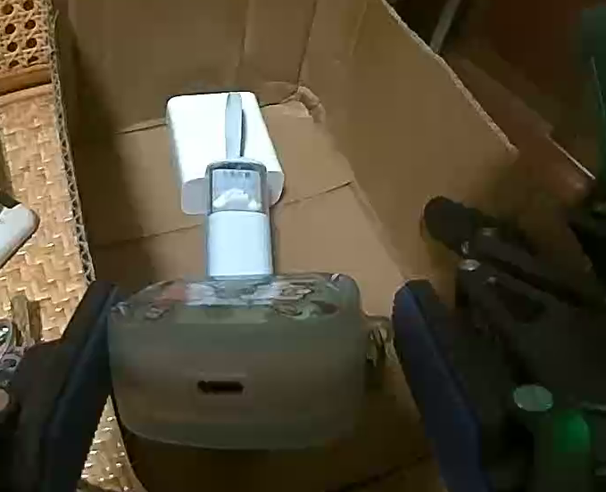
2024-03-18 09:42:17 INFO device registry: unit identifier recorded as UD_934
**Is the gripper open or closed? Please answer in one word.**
Open

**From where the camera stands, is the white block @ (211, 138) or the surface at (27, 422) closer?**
The surface at (27, 422).

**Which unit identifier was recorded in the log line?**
The recorded unit identifier is UD_934.

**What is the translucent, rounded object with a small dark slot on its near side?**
A small case with a port

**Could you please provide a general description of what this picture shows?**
The picture shows a gripper's two dark jaws on either side of a translucent rounded case above an open cardboard box that contains white objects, with a woven surface visible to the left.

